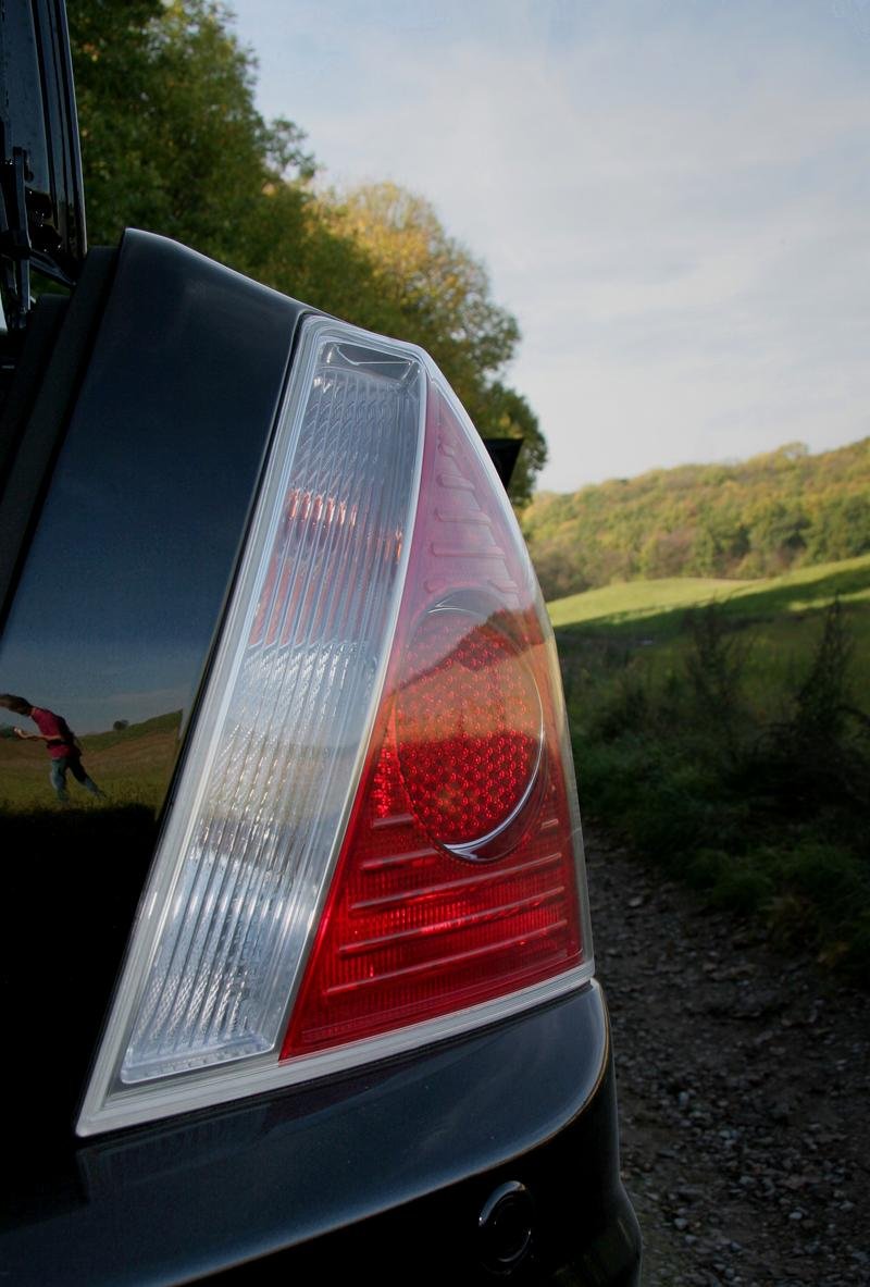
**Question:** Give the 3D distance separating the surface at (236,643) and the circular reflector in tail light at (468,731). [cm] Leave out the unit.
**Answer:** 15.3

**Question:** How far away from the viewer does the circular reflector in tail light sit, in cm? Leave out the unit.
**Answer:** 102.0

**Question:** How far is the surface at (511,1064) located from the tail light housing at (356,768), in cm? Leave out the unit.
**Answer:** 19.1

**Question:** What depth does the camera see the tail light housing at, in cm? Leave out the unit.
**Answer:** 97.6

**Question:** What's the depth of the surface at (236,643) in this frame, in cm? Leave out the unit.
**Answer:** 94.6

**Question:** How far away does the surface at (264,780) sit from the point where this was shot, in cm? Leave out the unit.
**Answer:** 95.6

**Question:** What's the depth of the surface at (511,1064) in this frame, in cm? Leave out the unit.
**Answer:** 100.3

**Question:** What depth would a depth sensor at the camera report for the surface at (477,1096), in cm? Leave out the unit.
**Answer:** 97.2

